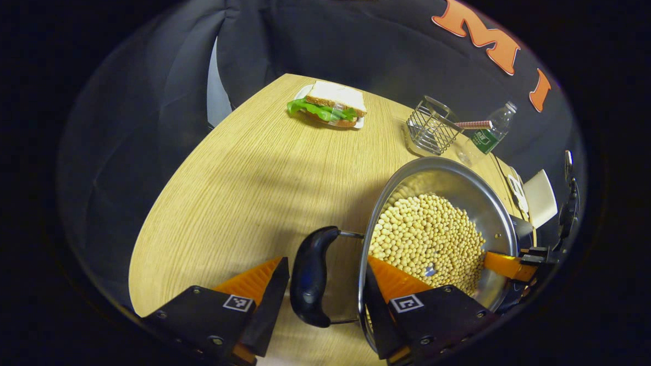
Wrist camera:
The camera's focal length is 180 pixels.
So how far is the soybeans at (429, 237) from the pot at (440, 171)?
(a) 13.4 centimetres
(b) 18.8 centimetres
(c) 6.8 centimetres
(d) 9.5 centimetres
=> d
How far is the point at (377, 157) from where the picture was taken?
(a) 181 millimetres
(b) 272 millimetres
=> b
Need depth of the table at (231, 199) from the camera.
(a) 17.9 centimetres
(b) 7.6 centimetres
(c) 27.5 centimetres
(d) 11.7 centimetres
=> a
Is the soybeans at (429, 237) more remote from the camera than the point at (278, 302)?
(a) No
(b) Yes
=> b
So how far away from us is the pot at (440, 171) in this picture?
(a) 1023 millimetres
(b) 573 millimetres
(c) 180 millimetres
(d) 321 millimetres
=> c
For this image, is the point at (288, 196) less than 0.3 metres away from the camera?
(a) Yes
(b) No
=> a
